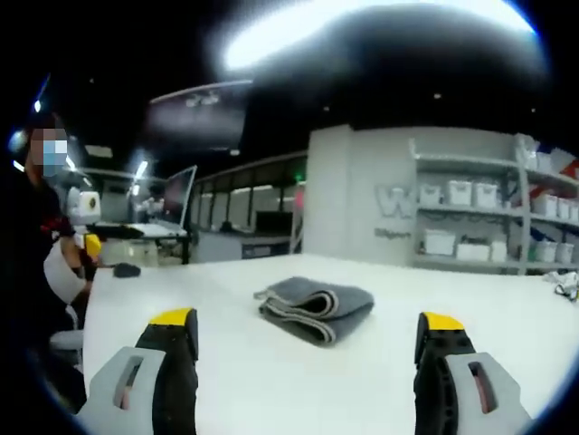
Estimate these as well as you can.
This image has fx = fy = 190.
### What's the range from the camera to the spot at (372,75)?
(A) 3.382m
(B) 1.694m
B

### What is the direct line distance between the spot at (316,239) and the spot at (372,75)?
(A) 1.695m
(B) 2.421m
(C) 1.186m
B

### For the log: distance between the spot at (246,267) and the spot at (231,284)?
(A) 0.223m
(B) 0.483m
A

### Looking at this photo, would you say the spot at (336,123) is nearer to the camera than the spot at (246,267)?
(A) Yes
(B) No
B

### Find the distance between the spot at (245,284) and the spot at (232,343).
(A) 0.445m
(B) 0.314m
B

